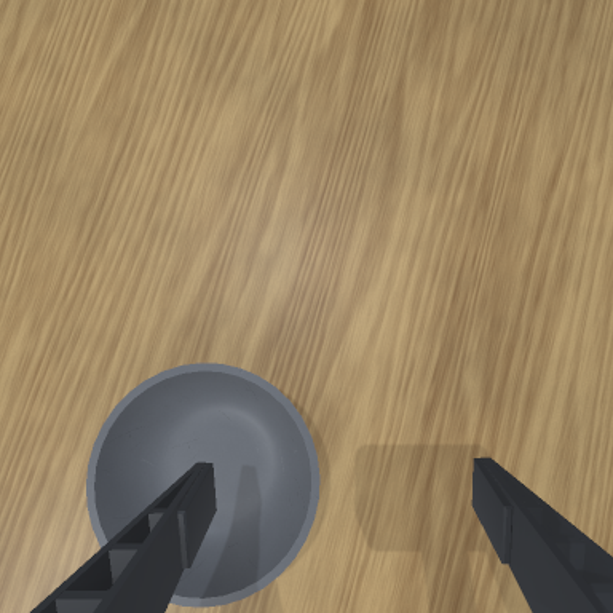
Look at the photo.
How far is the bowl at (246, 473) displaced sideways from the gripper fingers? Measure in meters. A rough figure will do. left: 0.04 m
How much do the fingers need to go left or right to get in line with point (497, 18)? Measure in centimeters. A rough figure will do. right: 7 cm
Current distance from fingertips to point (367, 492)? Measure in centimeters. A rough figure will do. ~5 cm
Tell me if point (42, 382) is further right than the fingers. nope
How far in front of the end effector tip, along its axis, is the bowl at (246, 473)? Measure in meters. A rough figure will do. ~0.03 m
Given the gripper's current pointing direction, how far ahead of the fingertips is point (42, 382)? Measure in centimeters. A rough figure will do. ~5 cm
